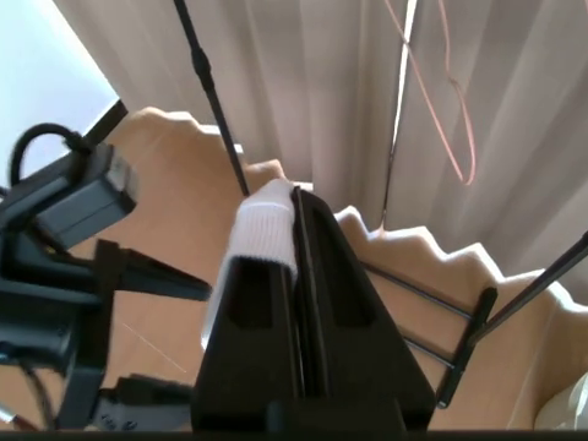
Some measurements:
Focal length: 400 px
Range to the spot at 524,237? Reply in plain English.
The spot at 524,237 is at a depth of 109.0 cm.
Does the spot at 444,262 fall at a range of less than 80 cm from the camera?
no
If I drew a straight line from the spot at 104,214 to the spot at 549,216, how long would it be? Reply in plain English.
The distance from the spot at 104,214 to the spot at 549,216 is 100.3 cm.
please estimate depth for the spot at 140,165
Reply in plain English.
The range from the camera to the spot at 140,165 is 181.0 cm.
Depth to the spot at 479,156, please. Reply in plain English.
The distance between the lens and the spot at 479,156 is 91.7 cm.
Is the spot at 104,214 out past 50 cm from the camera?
no
